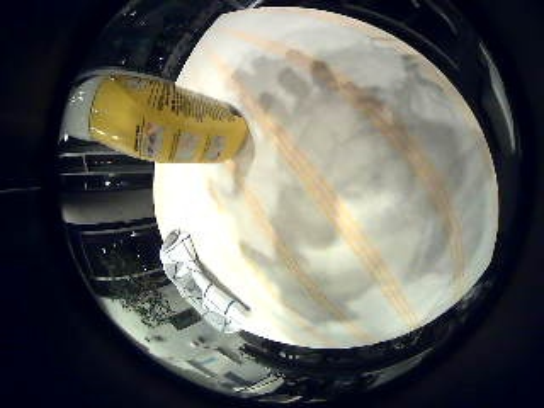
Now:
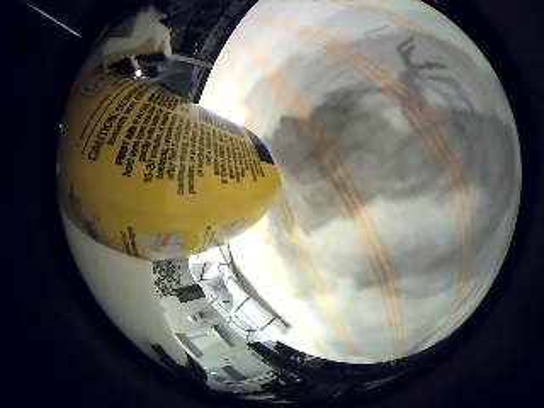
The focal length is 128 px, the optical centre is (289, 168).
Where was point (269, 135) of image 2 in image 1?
hidden
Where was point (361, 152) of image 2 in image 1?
[239, 149]
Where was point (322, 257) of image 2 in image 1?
[235, 223]
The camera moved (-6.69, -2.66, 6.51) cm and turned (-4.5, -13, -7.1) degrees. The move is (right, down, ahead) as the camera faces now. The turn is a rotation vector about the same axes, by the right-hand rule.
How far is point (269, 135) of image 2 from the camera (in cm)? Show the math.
Same point in image 1: hidden, so can't triangulate
Depth: about 13.7 cm
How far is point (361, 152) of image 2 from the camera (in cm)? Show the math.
Same point in image 1: (239, 149)
Lens distortion: too large to triangulate
Depth: about 7.7 cm
